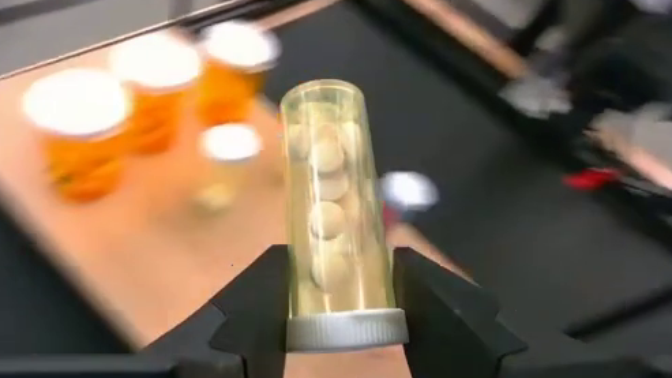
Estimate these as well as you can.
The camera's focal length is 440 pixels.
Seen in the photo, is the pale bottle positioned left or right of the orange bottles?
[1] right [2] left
[1]
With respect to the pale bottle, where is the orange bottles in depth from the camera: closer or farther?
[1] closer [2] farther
[2]
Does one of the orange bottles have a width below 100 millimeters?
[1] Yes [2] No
[1]
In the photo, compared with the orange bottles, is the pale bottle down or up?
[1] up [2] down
[2]
